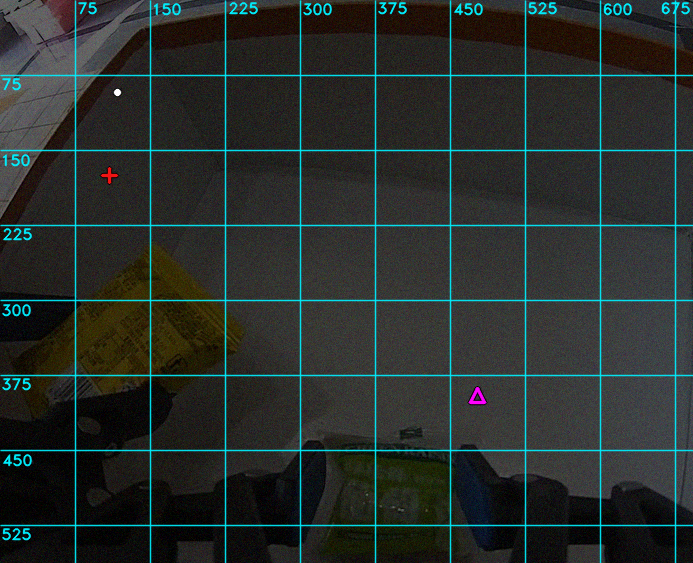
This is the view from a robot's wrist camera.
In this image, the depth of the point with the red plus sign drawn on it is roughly 0.212 metres.
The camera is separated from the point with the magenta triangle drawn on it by 0.201 metres.
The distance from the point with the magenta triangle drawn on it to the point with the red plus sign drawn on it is 0.200 metres.
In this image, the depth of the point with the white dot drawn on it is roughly 0.203 metres.
